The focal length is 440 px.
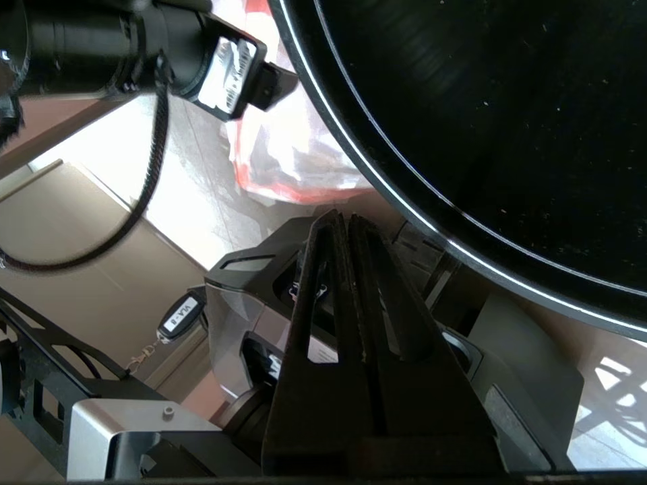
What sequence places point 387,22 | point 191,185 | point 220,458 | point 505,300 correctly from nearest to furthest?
point 387,22 → point 220,458 → point 505,300 → point 191,185

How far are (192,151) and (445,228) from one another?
0.758 metres

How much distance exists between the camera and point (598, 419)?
2.137 ft

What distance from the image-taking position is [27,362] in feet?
1.472

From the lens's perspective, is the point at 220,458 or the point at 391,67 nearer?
the point at 391,67

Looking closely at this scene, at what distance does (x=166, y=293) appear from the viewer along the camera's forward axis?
123.5cm

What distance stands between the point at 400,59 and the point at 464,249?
0.089 metres

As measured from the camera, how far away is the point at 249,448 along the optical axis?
0.410 metres

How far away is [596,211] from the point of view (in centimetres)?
18.3

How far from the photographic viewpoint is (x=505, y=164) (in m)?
0.199

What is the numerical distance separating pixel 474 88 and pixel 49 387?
18.66 inches

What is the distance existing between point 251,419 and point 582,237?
14.81 inches

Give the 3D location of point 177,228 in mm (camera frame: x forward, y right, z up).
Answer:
(1176, -400, 40)

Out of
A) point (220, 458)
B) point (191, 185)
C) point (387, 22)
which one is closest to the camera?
point (387, 22)

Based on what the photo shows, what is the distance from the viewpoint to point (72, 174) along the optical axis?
1307mm

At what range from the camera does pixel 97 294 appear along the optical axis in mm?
1180

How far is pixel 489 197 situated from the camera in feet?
0.639

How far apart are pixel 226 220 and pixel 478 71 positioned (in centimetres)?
81.5

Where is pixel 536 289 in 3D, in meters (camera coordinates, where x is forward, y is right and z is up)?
(0.170, 0.083, -0.019)

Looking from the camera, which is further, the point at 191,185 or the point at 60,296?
the point at 60,296

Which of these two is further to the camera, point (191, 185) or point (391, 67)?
point (191, 185)

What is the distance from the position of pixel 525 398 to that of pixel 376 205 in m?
0.297

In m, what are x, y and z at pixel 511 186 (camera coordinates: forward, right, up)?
(0.196, 0.084, 0.025)
